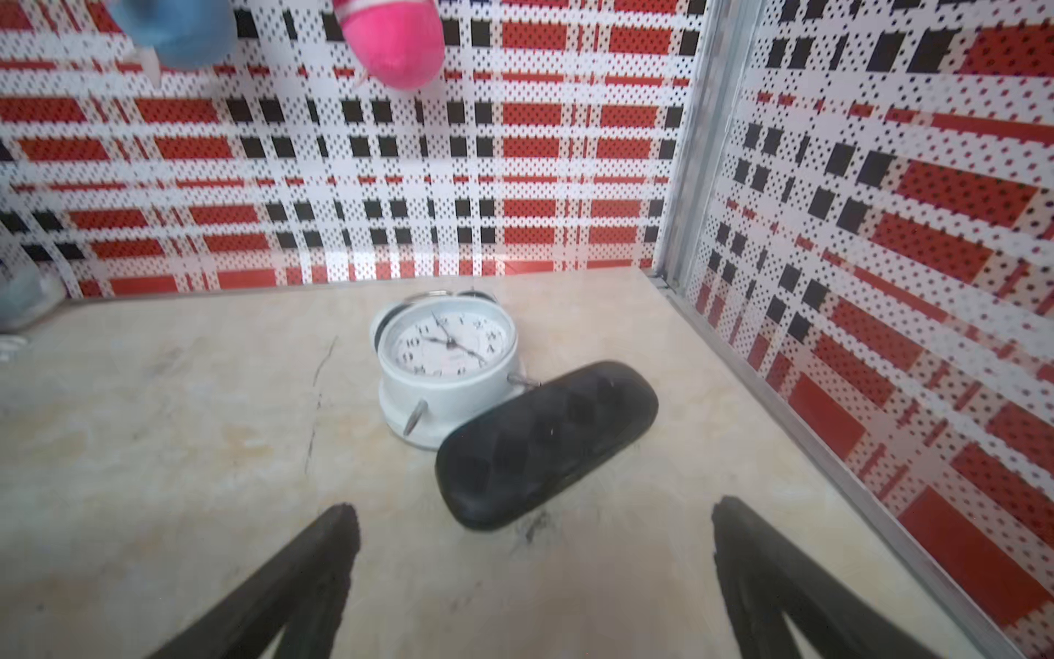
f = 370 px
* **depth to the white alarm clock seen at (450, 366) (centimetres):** 26.3
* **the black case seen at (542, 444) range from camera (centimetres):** 23.1
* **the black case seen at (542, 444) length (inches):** 6.4
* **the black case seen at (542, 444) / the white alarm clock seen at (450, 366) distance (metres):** 0.084
